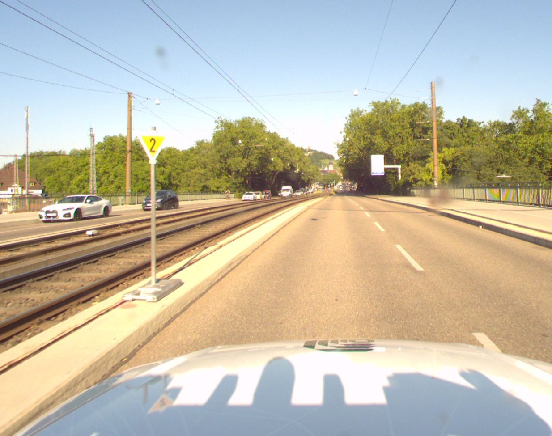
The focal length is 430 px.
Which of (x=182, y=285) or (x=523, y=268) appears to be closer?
(x=182, y=285)

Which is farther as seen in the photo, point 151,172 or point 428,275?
point 151,172

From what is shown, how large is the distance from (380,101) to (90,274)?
6812 centimetres

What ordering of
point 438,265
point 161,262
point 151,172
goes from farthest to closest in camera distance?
1. point 151,172
2. point 161,262
3. point 438,265

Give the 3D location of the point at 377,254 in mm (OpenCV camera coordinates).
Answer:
(2080, 716, 8695)

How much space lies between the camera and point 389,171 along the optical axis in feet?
223

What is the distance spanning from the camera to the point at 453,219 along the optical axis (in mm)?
16126

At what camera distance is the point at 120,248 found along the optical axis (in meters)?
10.1

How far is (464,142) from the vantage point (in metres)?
56.2

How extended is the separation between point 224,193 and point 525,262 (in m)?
73.3

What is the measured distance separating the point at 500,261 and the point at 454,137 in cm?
6193

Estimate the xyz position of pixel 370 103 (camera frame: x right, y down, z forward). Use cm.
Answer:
(1597, -1902, 6986)

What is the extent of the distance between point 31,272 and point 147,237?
399cm

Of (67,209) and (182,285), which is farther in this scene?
(67,209)

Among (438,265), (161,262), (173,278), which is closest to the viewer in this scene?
(173,278)

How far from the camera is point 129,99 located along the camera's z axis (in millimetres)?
45113

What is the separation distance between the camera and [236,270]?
7.53 metres

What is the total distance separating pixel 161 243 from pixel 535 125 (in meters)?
54.2

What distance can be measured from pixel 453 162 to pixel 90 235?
47.6 m

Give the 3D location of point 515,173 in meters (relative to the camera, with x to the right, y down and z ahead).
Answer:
(25.43, -4.52, 42.79)

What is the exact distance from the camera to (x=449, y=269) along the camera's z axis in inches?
277

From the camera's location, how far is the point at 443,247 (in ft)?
30.6

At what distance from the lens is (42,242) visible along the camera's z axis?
12404 mm
